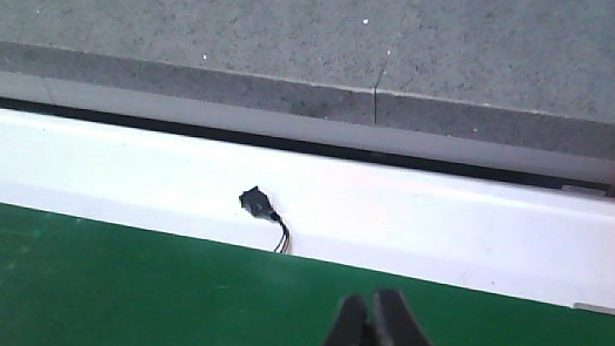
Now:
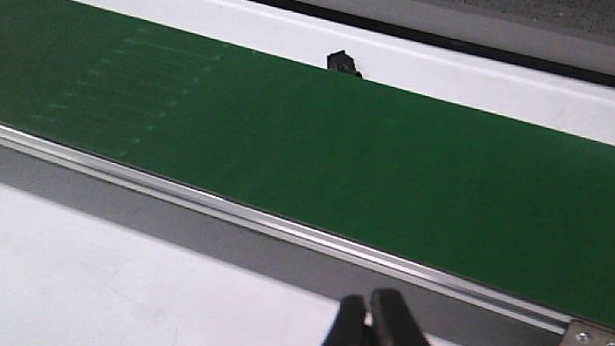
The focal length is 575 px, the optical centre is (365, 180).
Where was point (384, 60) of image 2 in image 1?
[303, 188]
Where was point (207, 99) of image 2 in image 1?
[95, 307]
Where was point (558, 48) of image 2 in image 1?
[479, 155]
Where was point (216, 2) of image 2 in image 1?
[119, 139]
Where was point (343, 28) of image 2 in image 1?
[258, 152]
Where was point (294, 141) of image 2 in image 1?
out of view
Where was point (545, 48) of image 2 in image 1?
[466, 156]
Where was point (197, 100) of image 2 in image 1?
[83, 311]
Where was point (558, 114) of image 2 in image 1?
[487, 230]
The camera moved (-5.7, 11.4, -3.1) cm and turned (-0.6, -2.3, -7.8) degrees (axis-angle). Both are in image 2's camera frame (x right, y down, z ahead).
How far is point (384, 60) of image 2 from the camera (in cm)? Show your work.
Match in image 1: (303, 188)
Lens distortion: small
With the camera's turn undone = (303, 188) rotated by (0.6, 2.3, 7.8) degrees = (326, 175)
Parallax in y = 175 − 60 = 115 px
Pixels from centre = 175 − 180 = -5 px
Depth = (focal length × move down − pixels from centre × move ahead) / parallax = (575 × 11.4 − (-5) × (-3.1)) / 115 = (6555 − 15.5) / 115 = 6539.5 / 115 = 56.9 cm
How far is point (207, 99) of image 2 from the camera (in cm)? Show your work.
Match in image 1: (95, 307)
Lens distortion: small
With the camera's turn undone = (95, 307) rotated by (0.6, 2.3, 7.8) degrees = (109, 263)
Parallax in y = 263 − 99 = 164 px
Pixels from centre = 263 − 180 = 83 px
Depth = (focal length × move down − pixels from centre × move ahead) / parallax = (575 × 11.4 − 83 × (-3.1)) / 164 = (6555 − (-257.3)) / 164 = 6812.3 / 164 = 41.5 cm
